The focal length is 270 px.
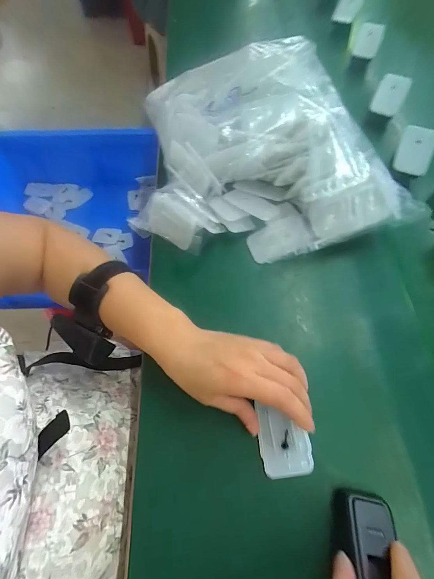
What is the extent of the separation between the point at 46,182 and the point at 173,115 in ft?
1.65

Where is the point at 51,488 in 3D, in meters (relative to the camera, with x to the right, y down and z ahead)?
(-0.145, 0.176, 0.236)

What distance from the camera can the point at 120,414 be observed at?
31.3 cm

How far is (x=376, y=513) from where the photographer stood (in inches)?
8.15

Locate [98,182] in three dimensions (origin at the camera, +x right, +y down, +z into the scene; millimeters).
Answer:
(-303, -273, 711)

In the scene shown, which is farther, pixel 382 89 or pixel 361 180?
pixel 382 89

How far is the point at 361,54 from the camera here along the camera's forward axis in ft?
1.59

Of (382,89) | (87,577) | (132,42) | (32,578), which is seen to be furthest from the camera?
(132,42)

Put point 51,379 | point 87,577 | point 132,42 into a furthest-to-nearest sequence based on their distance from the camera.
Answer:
point 132,42 > point 51,379 > point 87,577

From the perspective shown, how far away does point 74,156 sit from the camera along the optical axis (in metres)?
0.65

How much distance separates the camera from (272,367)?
23.1 cm

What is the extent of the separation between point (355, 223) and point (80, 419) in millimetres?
364

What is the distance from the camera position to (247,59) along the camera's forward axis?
1.113 feet

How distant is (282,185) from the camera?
33.9 cm

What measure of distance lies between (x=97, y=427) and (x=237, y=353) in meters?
0.18

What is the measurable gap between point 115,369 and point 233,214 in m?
0.26

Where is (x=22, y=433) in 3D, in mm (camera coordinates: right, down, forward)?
(-134, 99, 186)

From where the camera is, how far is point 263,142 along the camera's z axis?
297 millimetres

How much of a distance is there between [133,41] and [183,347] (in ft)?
5.77

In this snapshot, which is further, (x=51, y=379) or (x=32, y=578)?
(x=51, y=379)

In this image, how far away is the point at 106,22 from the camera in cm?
144.7

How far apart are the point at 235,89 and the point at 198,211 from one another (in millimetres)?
149

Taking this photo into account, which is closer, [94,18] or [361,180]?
[361,180]
